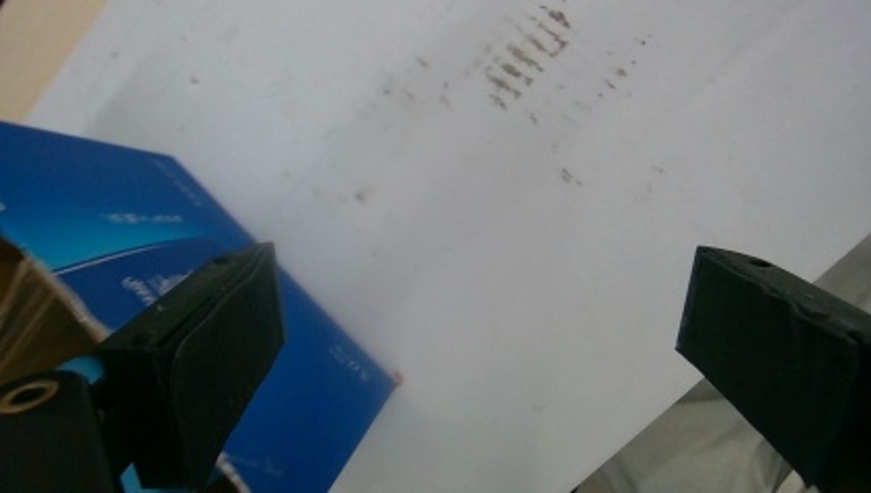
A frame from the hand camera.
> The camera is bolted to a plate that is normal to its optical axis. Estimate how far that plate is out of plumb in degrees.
81
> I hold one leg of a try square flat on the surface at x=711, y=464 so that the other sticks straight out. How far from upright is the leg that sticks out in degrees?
33
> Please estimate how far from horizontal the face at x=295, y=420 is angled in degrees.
88
